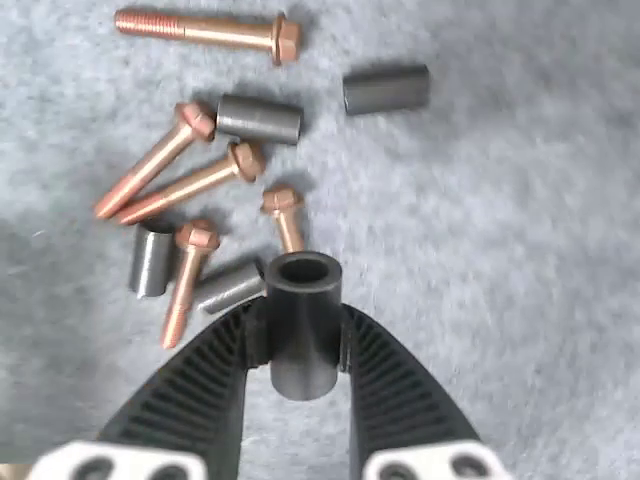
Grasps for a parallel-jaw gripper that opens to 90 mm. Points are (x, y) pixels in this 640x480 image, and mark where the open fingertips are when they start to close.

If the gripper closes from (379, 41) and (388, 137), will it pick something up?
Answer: Yes

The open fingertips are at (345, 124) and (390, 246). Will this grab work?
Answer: No

